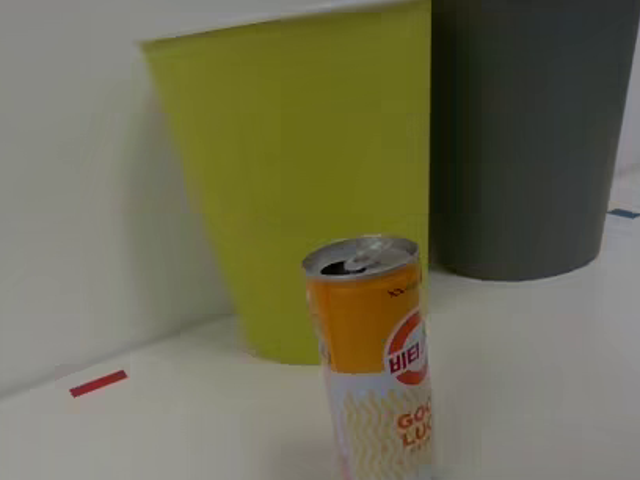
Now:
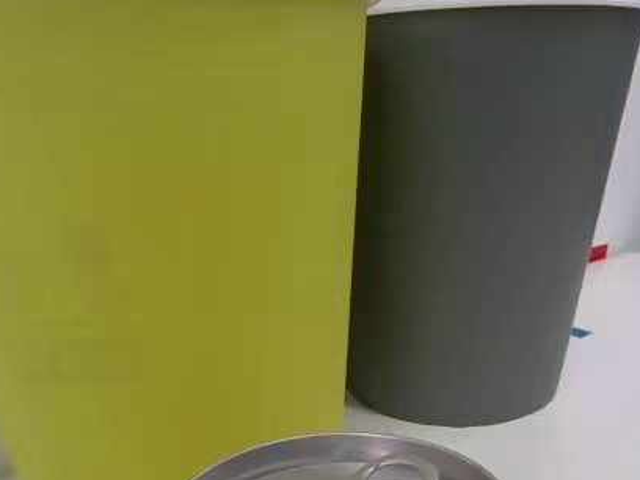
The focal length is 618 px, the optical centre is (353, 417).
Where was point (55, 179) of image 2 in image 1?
[267, 124]
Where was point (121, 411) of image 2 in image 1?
[296, 251]
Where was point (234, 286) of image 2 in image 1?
[355, 176]
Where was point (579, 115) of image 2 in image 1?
[589, 44]
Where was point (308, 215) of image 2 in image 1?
[395, 133]
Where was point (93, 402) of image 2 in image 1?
[281, 247]
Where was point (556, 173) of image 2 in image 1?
[575, 88]
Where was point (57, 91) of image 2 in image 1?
[269, 81]
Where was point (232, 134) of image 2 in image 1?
[352, 92]
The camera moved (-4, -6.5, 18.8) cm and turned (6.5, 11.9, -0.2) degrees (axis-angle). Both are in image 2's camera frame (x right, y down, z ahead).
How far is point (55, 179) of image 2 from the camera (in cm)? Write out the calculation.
Match in image 1: (267, 124)
Lens distortion: small
With the camera's turn undone = (267, 124) rotated by (-6.5, -11.9, 0.2) degrees = (138, 193)
Parallax in x = 138 − 55 = 83 px
Pixels from centre = 138 − 353 = -215 px
Depth = (focal length × move right − pixels from centre × move ahead) / parallax = (618 × (-4) − (-215) × 18.8) / 83 = (-2472 − (-4042)) / 83 = 1570 / 83 = 18.9 cm
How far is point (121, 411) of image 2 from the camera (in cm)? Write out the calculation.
Match in image 1: (296, 251)
Lens distortion: small
With the camera's turn undone = (296, 251) rotated by (-6.5, -11.9, 0.2) degrees = (165, 319)
Parallax in y = 319 − 411 = -92 px
Pixels from centre = 319 − 417 = -98 px
Depth = (focal length × move down − pixels from centre × move ahead) / parallax = (618 × (-6.5) − (-98) × 18.8) / (-92) = (-4017 − (-1842.4)) / (-92) = -2174.6 / (-92) = 23.6 cm
